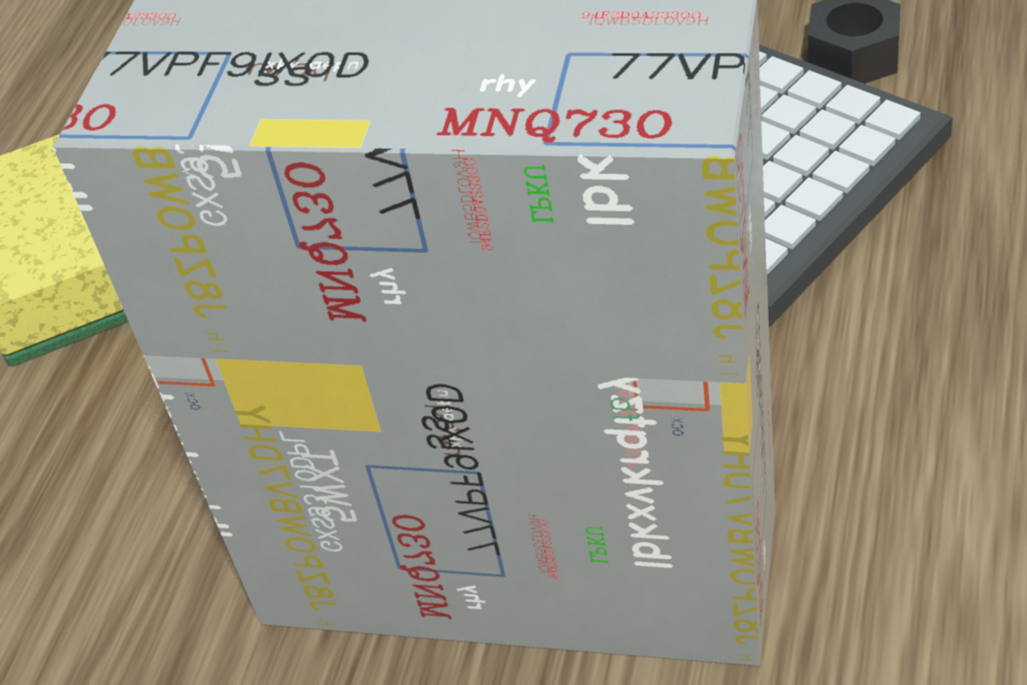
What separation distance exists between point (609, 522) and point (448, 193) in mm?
132

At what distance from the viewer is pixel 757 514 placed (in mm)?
496

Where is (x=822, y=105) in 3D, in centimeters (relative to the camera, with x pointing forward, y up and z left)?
(69.6, 9.9, -12.9)

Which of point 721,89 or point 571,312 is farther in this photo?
point 571,312

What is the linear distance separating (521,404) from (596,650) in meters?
0.12

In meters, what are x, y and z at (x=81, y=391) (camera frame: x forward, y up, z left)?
(0.660, -0.020, 0.171)

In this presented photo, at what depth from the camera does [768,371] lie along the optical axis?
0.51 meters

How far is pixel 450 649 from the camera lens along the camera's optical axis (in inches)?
21.81

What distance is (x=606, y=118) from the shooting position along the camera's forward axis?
1.293ft

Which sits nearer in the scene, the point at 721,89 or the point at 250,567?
the point at 721,89

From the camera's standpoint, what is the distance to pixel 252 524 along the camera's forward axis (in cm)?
52.6

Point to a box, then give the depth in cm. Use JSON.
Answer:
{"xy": [455, 306], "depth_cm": 43.3}

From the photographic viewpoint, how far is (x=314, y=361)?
1.510 feet

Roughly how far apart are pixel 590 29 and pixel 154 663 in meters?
0.28

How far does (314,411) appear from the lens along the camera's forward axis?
0.48 meters

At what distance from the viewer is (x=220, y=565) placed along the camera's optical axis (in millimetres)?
591

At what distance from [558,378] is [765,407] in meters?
0.09

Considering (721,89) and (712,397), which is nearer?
(721,89)
